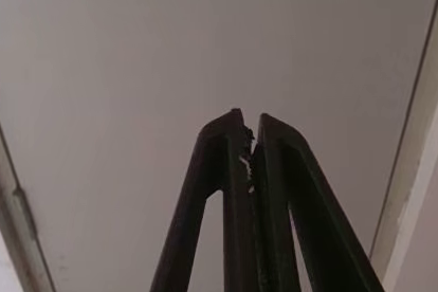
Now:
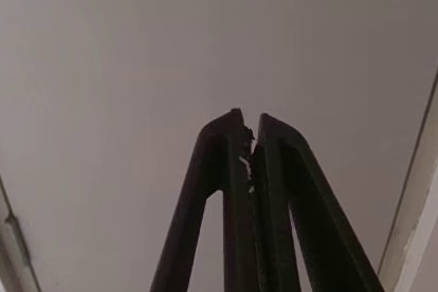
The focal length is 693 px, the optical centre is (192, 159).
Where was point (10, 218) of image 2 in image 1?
[17, 191]
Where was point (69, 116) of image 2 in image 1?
[74, 89]
